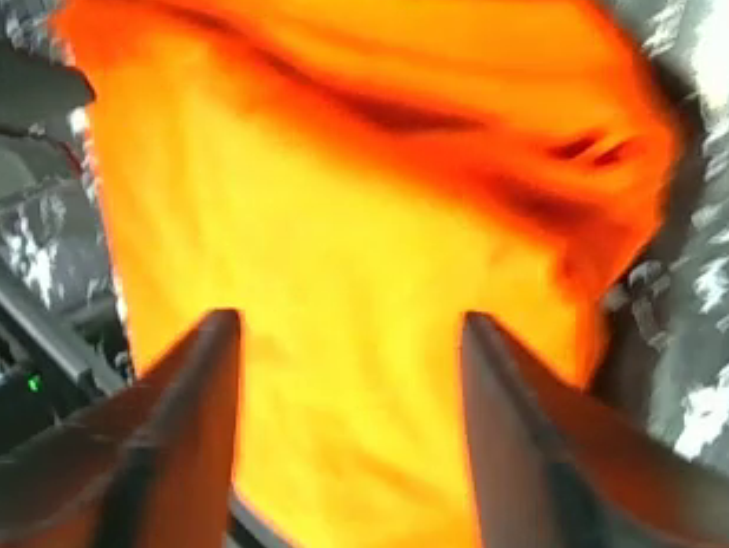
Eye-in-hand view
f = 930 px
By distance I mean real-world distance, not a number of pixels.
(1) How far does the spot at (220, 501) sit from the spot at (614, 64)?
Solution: Approx. 13 cm
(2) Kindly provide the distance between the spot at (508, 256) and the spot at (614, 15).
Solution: Approx. 6 cm
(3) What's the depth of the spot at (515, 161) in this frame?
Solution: Approx. 23 cm
